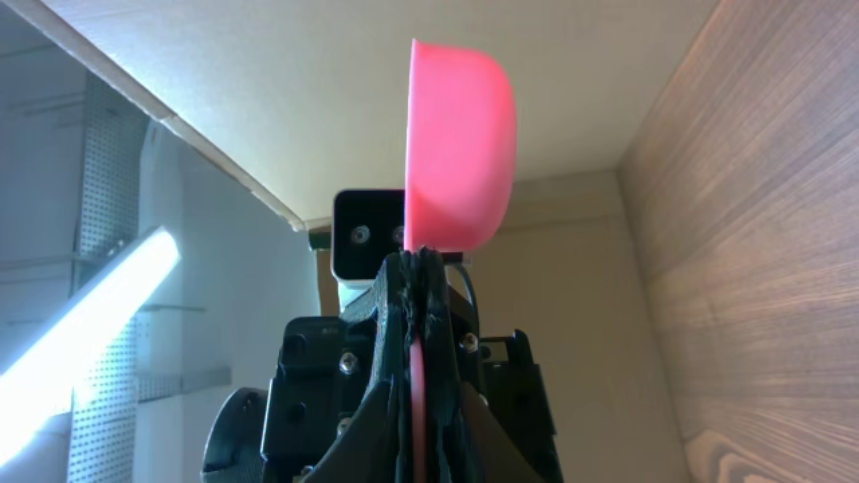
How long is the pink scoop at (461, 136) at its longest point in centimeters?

Approximately 6.1 centimeters.

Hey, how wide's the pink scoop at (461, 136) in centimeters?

Approximately 3.2 centimeters.

